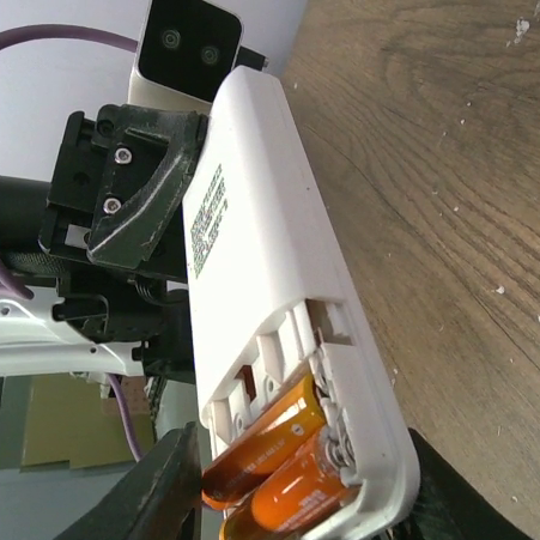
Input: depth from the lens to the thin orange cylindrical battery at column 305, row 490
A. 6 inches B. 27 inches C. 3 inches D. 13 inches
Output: C.
